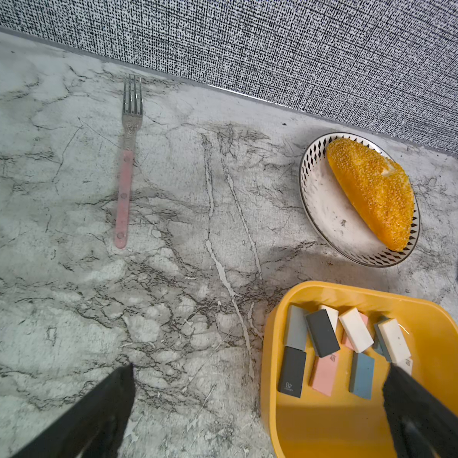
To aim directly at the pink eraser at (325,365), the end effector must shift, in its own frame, down.
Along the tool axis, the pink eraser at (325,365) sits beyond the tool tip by 135 mm.
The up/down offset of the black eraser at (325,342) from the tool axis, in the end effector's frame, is 139 mm down.
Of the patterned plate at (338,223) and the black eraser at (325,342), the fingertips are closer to the black eraser.
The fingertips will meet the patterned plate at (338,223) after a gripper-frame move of 123 mm right, 67 mm down and 274 mm forward.
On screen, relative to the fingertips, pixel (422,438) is lower.
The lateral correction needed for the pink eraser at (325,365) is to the right.
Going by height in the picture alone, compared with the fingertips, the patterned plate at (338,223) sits higher.
